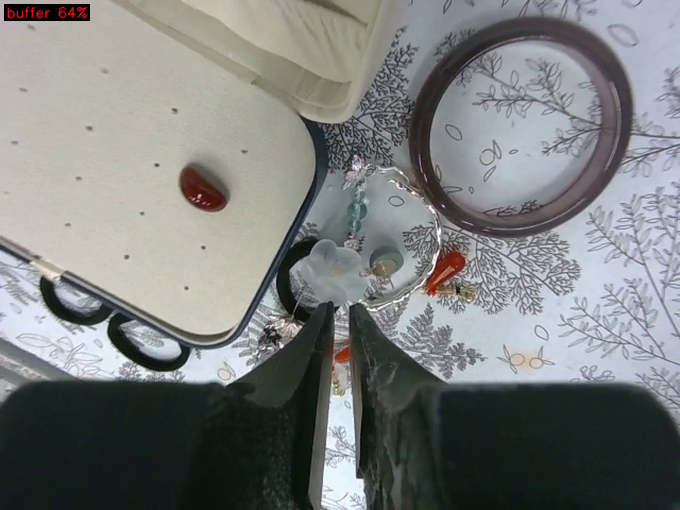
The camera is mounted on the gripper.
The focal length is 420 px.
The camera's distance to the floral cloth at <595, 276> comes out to 0.175 m.
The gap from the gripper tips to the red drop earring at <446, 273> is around 0.055 m.
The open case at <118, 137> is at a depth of 0.142 m.
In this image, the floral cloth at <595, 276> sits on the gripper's right.
